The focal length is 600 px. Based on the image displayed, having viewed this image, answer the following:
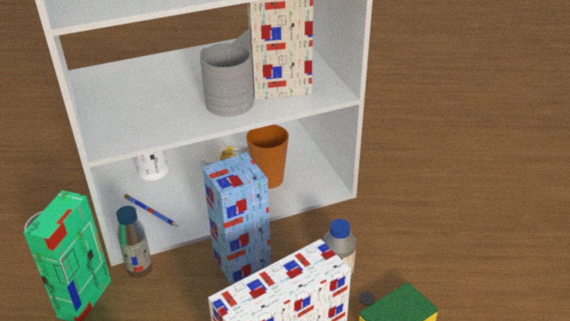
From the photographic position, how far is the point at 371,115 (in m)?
1.337

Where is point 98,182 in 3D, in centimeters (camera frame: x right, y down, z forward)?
(-35.9, 4.2, 115.5)

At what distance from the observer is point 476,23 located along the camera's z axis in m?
1.685

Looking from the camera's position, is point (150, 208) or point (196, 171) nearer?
point (150, 208)

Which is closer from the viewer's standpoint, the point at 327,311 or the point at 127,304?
the point at 327,311

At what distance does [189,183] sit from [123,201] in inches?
4.97

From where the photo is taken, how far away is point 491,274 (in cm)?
97.6

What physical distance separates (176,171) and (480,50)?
0.870m

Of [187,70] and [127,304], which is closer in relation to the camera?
[127,304]

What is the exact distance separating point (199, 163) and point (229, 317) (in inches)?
22.05

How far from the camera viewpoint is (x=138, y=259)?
37.57 inches

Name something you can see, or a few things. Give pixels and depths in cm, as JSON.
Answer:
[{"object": "box", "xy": [238, 216], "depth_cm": 88.7}, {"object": "mug", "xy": [227, 82], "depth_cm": 91.7}, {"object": "cup", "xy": [269, 156], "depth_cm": 107.5}, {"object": "sponge", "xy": [398, 315], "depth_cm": 86.8}]

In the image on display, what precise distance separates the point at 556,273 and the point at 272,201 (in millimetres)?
492

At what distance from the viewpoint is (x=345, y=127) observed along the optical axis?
107.1 centimetres

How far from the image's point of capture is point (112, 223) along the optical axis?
1.067m

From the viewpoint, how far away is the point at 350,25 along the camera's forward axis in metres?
0.954

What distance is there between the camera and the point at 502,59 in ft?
5.011

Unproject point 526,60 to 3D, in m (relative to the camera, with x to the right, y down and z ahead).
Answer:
(0.608, -0.251, 1.520)
